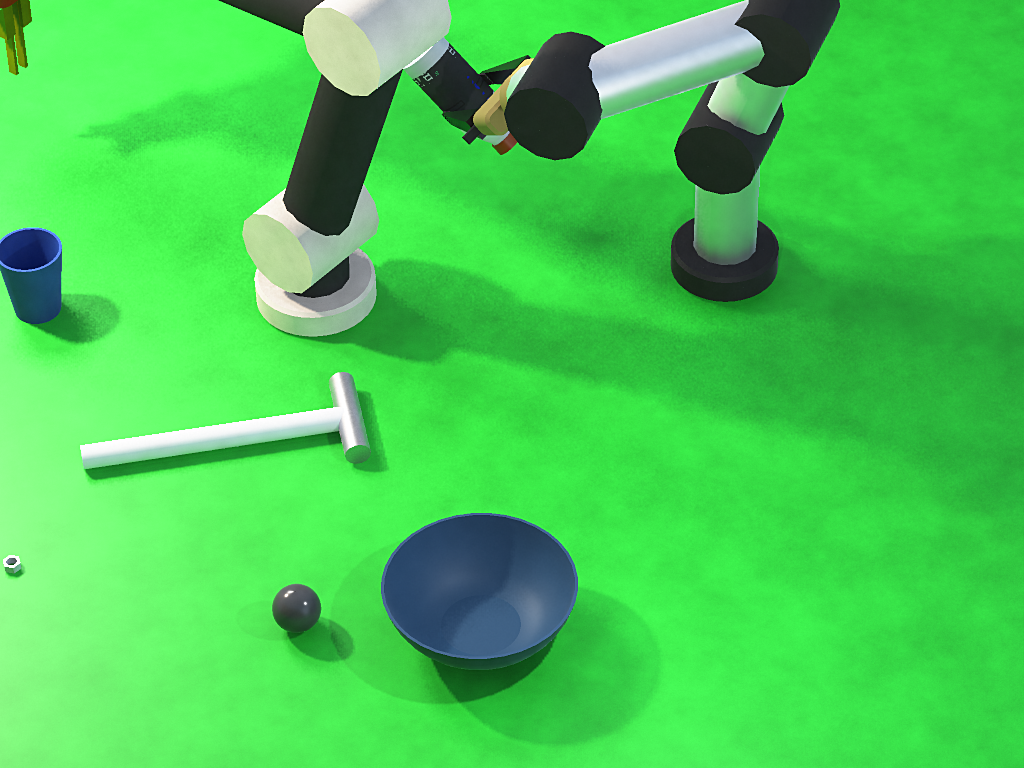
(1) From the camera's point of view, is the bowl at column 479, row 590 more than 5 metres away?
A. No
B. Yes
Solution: A. No
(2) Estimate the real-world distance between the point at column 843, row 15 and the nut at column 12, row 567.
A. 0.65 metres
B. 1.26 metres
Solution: B. 1.26 metres
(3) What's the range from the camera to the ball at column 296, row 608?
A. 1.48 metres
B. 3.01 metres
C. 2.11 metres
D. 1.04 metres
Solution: B. 3.01 metres
